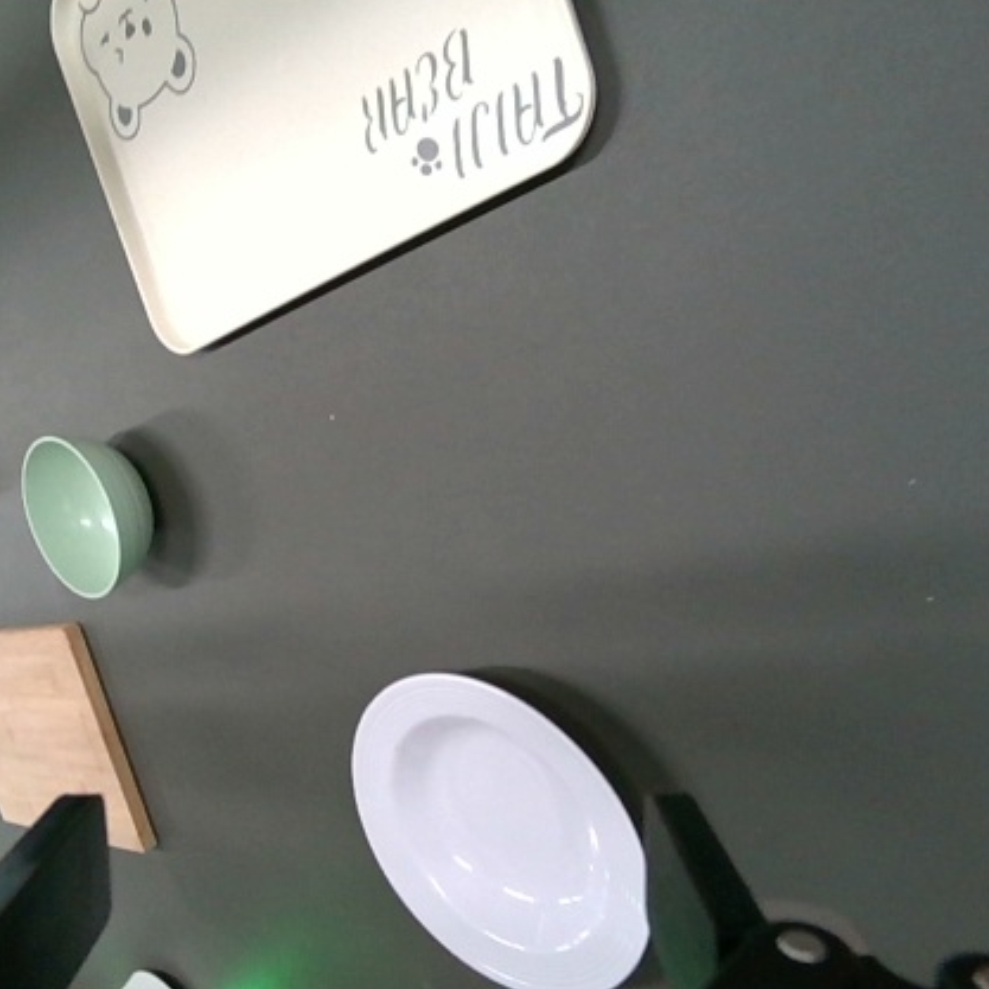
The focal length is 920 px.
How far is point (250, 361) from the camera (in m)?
0.626
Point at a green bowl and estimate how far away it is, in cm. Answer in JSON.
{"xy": [77, 499], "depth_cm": 76.6}
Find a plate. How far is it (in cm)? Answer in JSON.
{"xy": [499, 831], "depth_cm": 58.8}
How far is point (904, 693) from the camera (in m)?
0.414
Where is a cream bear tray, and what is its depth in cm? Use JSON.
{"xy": [300, 96], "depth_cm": 53.4}
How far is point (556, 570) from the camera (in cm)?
51.6
